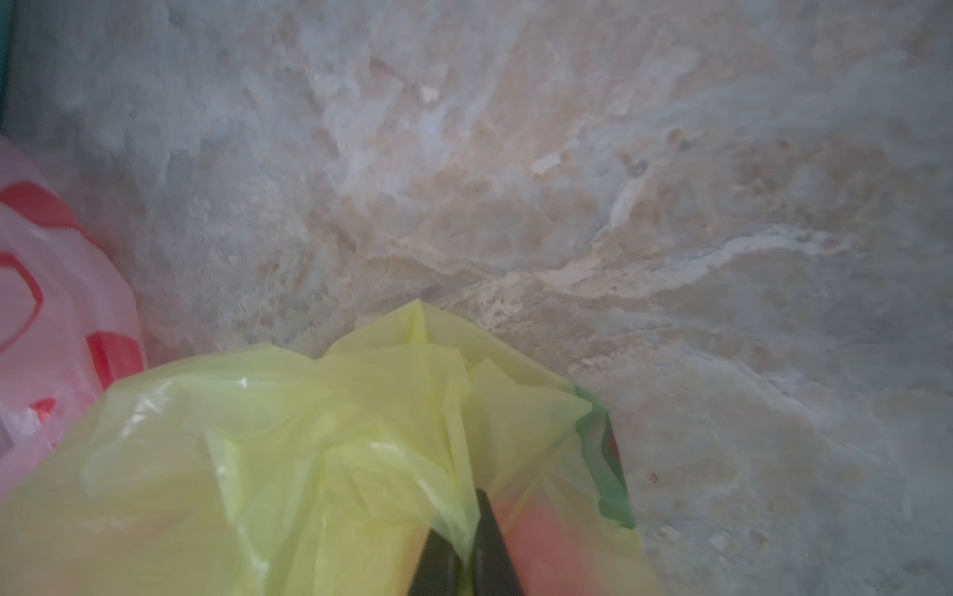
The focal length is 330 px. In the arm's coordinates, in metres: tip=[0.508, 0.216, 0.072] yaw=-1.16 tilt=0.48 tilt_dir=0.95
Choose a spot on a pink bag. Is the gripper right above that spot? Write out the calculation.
Pink bag: pixel (71, 340)
Going straight down, the gripper lands at: (495, 431)
Error right in the image ≈ -0.211 m
Error up in the image ≈ 0.033 m
Image right, in the arm's axes = (cos(yaw), sin(yaw)) = (cos(-1.16), sin(-1.16)) = (0.399, -0.917)
Image up, in the arm's axes = (-sin(yaw), cos(yaw)) = (0.917, 0.399)
Move = error right * image right + error up * image up = -0.211 * (0.399, -0.917) + 0.033 * (0.917, 0.399) = (-0.054, 0.207) m
Goal = tip + move = (0.508, 0.216) + (-0.054, 0.207) = (0.454, 0.423) m
Length of the move = sqrt((-0.054)^2 + 0.207^2) = 0.214 m
Lined up (within 0.02 m)? 0.214 >= 0.02, so no
